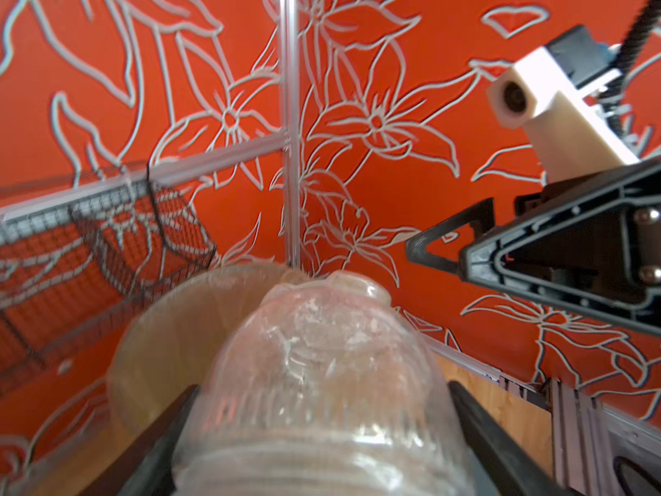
From where the picture was taken, the spot at (55, 275) is about 14.9 inches away.
Along the camera's viewing axis, the spot at (3, 232) is 12.7 inches out.
Of the spot at (148, 235) and the spot at (451, 167), the more distant from the viewpoint is the spot at (451, 167).
Measured from the camera, the spot at (550, 283) is 5.5 inches away.
In this image, the depth of the spot at (588, 196) is roughly 5.0 inches.
The distance between the lens and the spot at (574, 192) is 5.4 inches.
